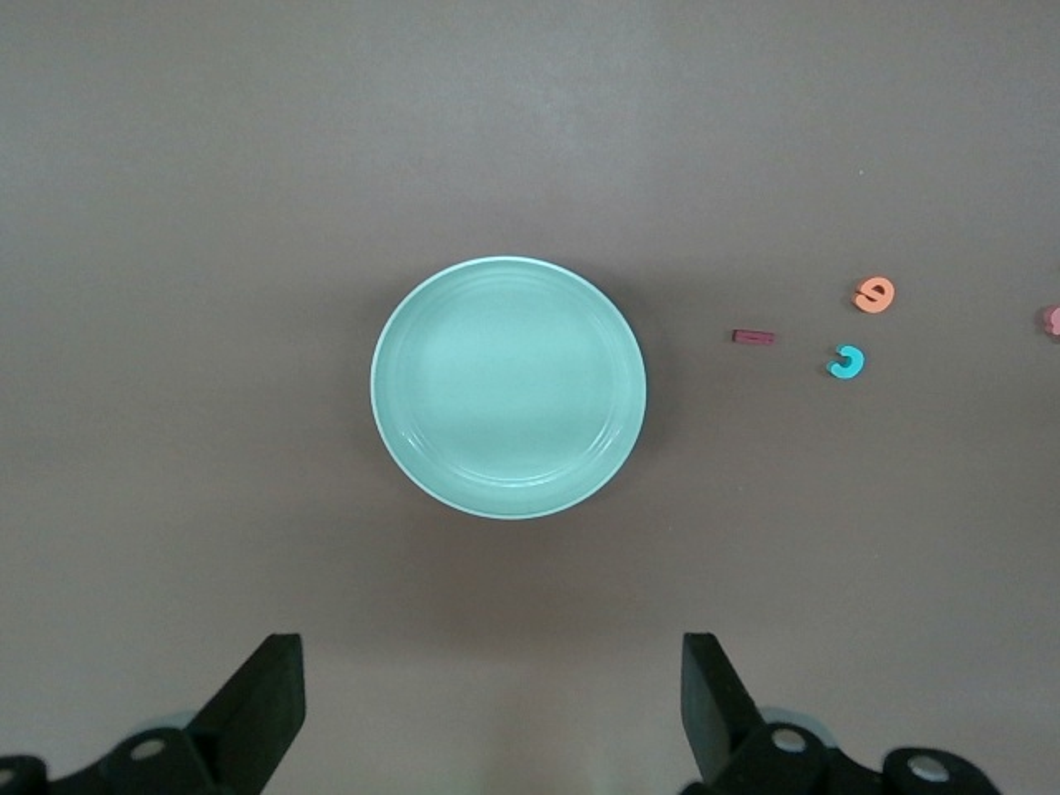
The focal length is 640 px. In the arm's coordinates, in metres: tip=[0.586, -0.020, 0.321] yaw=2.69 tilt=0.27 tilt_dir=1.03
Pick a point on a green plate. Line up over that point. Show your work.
Green plate: at (509, 390)
Spot straight below the gripper: (530, 334)
Gap right in the image ≈ -0.017 m
Gap up in the image ≈ -0.041 m
Image right, in the arm's axes = (cos(yaw), sin(yaw)) = (cos(2.69), sin(2.69)) = (-0.900, 0.436)
Image up, in the arm's axes = (-sin(yaw), cos(yaw)) = (-0.436, -0.900)
Move = gap right × image right + gap up × image up = -0.017 × (-0.900, 0.436) + (-0.041) × (-0.436, -0.900) = (0.033, 0.029) m
Target = tip + move = (0.586, -0.020) + (0.033, 0.029) = (0.619, 0.009) m
Distance to move = √(0.033² + 0.029²) = 0.044 m
Lined up before moving (within 0.02 m)? 0.044 ≥ 0.02, so no
